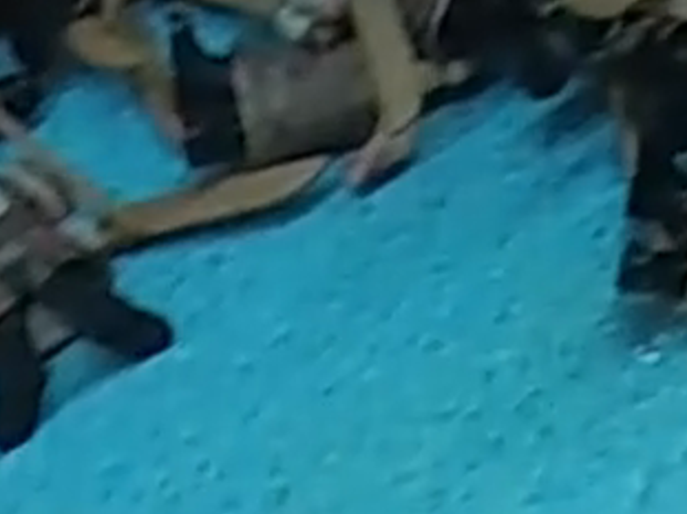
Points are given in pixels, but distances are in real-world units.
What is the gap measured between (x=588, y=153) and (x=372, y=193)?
4.5 centimetres

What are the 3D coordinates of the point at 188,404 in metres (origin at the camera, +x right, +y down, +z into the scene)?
(-0.029, 0.028, 0.309)

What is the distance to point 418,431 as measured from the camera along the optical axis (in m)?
0.301

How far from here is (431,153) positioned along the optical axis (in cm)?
33.6

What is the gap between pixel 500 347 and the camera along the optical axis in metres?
0.309

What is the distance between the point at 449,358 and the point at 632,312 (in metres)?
0.036

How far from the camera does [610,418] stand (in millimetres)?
299

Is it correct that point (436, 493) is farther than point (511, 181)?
No

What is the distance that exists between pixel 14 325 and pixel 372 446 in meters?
0.071

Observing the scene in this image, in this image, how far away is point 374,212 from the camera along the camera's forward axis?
328 mm

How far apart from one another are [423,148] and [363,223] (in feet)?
0.072

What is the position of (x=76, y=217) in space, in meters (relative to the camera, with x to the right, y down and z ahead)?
(-0.052, -0.008, 0.324)

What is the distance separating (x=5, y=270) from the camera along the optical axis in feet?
1.010

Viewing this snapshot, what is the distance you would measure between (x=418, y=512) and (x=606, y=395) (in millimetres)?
41

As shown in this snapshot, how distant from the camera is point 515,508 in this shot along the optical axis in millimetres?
292

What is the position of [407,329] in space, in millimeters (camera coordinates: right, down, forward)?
(12, 14, 313)

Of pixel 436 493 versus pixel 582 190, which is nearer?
pixel 436 493

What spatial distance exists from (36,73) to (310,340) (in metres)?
0.086

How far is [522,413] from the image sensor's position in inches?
11.88

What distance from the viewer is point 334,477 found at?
29.8 cm

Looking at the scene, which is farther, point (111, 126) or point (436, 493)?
point (111, 126)
